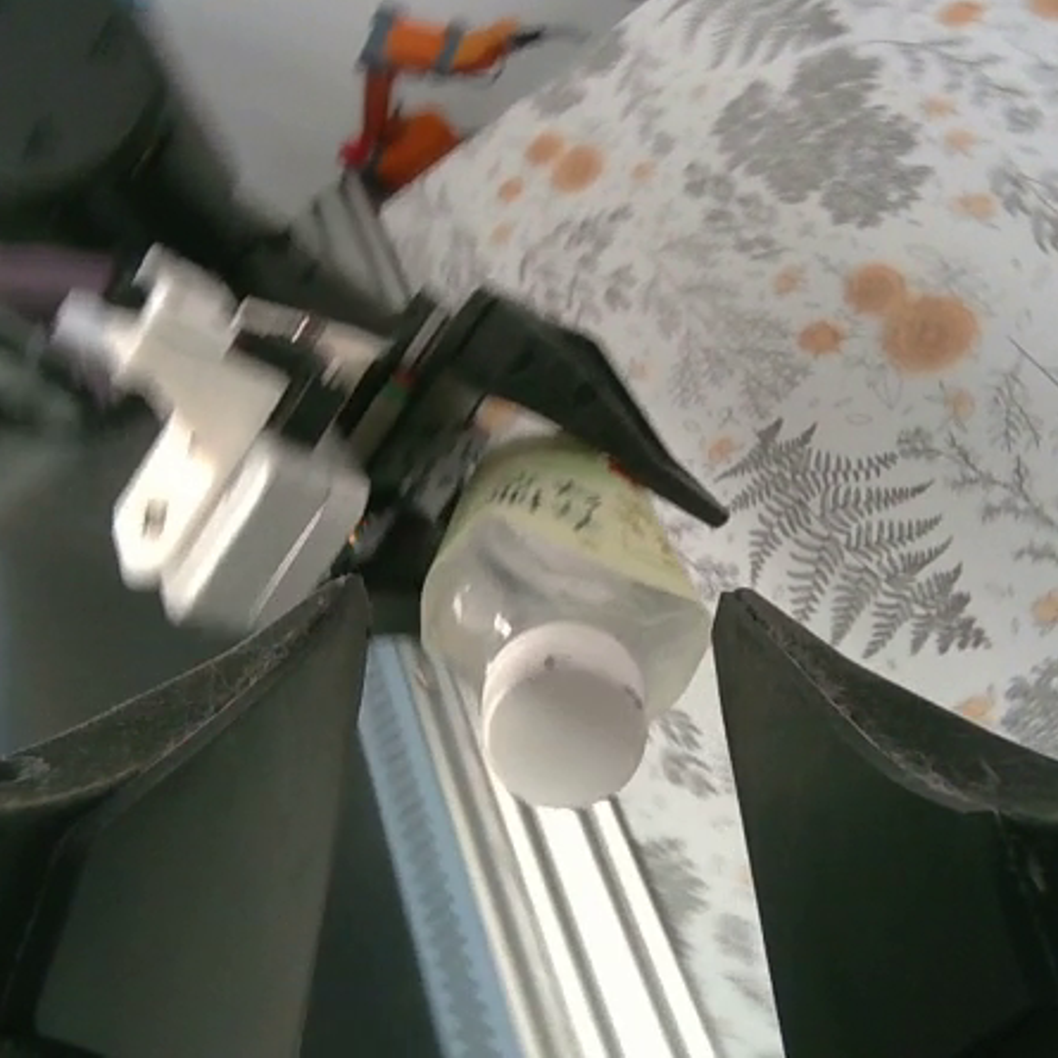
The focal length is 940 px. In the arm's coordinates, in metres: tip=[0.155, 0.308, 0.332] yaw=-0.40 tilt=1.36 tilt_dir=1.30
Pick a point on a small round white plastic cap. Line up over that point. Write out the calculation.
Small round white plastic cap: at (569, 728)
Where the gripper would land: (605, 641)
Offset right in the image ≈ -0.007 m
Offset up in the image ≈ -0.015 m
Image right, in the arm's axes = (cos(yaw), sin(yaw)) = (cos(-0.40), sin(-0.40)) = (0.921, -0.389)
Image up, in the arm's axes = (-sin(yaw), cos(yaw)) = (0.389, 0.921)
Move = offset right × image right + offset up × image up = -0.007 × (0.921, -0.389) + (-0.015) × (0.389, 0.921) = (-0.012, -0.011) m
New position = tip + move = (0.155, 0.308) + (-0.012, -0.011) = (0.143, 0.297) m
Length of the move = √((-0.012)² + (-0.011)²) = 0.016 m
Lined up already (within 0.02 m)? 0.016 < 0.02, so yes
